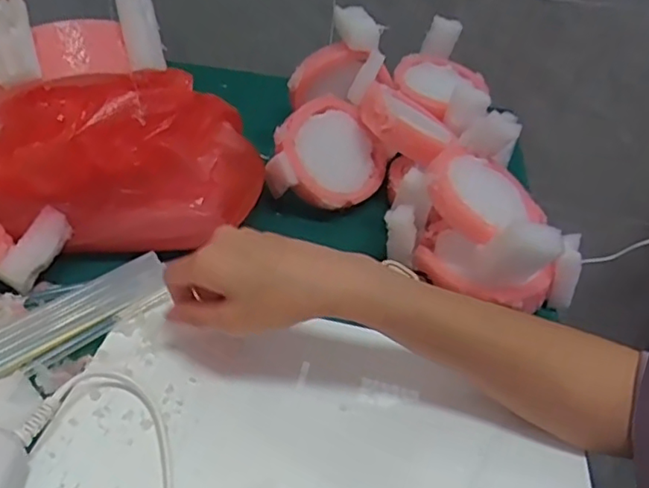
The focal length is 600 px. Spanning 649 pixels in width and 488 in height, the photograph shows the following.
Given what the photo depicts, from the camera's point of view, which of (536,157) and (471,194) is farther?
(536,157)

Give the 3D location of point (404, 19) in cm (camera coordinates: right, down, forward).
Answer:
(14.6, -41.2, 109.0)

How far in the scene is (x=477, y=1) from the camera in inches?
38.59

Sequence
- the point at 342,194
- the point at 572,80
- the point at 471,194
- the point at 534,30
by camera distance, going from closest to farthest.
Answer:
the point at 471,194 → the point at 342,194 → the point at 534,30 → the point at 572,80

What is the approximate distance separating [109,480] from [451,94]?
436 mm

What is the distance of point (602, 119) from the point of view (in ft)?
3.288

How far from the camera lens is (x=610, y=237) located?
124.4 centimetres

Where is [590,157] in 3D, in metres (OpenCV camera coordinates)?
(0.478, -0.157, 1.079)

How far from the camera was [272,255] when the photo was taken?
323mm

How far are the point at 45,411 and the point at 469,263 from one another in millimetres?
287

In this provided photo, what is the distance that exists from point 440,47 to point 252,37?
55.9 cm

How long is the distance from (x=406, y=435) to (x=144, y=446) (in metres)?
0.146

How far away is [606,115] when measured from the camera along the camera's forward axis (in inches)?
39.76

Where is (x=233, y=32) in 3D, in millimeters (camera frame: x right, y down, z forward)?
(-168, -391, 1093)

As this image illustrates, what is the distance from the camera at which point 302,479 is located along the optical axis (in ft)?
1.045

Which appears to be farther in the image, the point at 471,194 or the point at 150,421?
the point at 471,194

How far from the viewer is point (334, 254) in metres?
0.332

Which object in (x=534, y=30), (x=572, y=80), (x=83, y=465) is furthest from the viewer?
(x=572, y=80)

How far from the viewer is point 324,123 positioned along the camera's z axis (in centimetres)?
51.5

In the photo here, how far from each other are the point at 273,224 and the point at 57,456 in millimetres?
254

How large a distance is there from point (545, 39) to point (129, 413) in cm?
97.6

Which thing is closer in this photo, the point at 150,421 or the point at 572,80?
the point at 150,421

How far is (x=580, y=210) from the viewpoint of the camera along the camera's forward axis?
120.2 cm
